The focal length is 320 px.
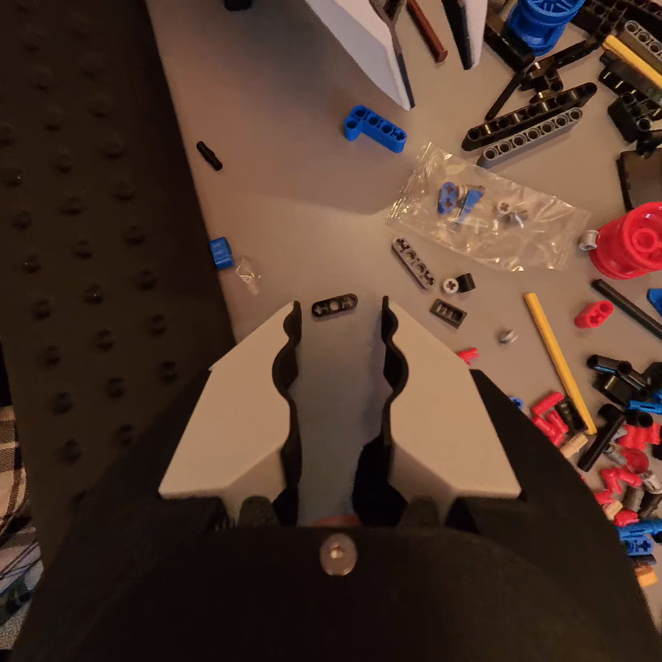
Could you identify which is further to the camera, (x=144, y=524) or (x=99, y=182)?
(x=99, y=182)

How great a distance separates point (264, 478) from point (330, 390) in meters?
0.09

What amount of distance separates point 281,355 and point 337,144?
0.13 m

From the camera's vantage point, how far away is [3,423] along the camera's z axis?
15.4cm

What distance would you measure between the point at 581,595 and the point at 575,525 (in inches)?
0.45

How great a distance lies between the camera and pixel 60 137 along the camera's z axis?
155 mm

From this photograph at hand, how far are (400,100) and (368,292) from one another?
81mm

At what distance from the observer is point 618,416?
0.453 ft

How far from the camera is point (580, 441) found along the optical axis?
0.468ft

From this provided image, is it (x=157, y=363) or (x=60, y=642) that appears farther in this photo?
(x=157, y=363)

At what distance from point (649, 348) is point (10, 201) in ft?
1.02

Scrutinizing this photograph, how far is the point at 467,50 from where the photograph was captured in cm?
11.8

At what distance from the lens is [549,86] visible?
0.522 feet

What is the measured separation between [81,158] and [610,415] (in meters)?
0.27

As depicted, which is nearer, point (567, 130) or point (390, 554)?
point (390, 554)

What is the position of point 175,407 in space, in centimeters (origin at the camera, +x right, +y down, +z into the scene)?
(-3.9, 1.9, 8.1)

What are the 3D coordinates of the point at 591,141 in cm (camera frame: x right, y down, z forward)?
(13.7, -9.9, 16.3)

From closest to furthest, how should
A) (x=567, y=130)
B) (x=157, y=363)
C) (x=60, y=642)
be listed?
(x=60, y=642), (x=157, y=363), (x=567, y=130)

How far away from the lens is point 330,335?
0.16 metres

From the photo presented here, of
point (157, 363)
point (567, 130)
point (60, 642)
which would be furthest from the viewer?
point (567, 130)

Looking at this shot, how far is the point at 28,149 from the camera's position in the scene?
15.5cm

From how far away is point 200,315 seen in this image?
148 millimetres

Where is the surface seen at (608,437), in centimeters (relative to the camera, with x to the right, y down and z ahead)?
(12.5, 4.8, 13.9)
